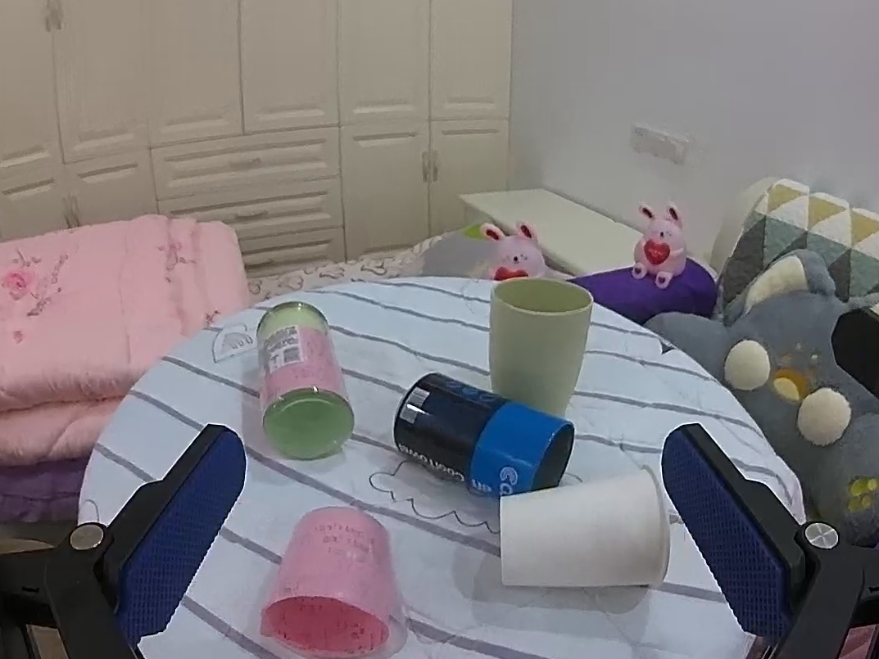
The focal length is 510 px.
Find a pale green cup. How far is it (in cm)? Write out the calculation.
Position in the image: (540, 347)
Edge pixels: (489, 335), (584, 353)
Span in the image = sqrt((584 - 489)^2 + (353 - 335)^2) = 97 px
Physical span: about 7.2 cm
Distance from the camera = focal length * physical span / span in the image = 510 * 7.2 / 97 = 37.9 cm
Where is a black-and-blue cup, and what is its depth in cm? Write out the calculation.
Position in the image: (482, 435)
Edge pixels: (465, 484), (497, 396)
Span in the image = sqrt((497 - 465)^2 + (484 - 396)^2) = 94 px
Physical span: about 6.0 cm
Distance from the camera = focal length * physical span / span in the image = 510 * 6.0 / 94 = 32.6 cm
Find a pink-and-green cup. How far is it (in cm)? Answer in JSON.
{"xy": [302, 381], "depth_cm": 33.2}
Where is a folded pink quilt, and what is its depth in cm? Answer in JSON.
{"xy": [27, 335], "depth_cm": 71.2}
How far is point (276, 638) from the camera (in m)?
0.193
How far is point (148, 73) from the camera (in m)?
1.587
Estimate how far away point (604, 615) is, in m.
0.226
